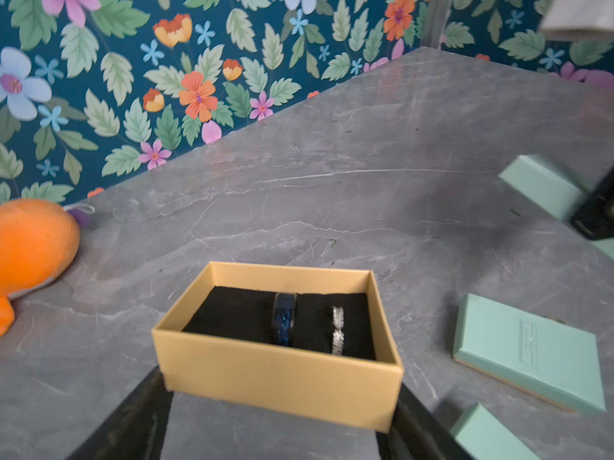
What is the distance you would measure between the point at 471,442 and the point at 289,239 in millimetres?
228

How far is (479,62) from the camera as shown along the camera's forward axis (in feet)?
1.94

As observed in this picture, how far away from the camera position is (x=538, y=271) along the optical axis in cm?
28.0

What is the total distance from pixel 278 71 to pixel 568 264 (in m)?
0.50

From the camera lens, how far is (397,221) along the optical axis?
333mm

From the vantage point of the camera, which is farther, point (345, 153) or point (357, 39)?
point (357, 39)

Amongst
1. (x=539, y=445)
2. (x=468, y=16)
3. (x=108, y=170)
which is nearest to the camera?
(x=539, y=445)

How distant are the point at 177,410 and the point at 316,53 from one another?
0.59 meters

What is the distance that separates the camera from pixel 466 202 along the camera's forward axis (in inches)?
13.50

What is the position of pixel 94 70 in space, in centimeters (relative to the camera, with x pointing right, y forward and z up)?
(-32.6, 36.0, 23.1)

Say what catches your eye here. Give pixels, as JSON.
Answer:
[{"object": "open tan box", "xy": [279, 375]}]

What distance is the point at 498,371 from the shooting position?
0.694 ft

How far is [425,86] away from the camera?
0.55 m

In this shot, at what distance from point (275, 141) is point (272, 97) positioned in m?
0.12

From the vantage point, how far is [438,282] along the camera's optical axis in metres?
0.28

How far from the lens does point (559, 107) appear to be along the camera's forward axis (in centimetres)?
45.7

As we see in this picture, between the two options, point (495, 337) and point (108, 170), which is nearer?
point (495, 337)

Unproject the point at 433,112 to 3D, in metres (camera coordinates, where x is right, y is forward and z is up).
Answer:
(0.218, 0.486, 0.194)
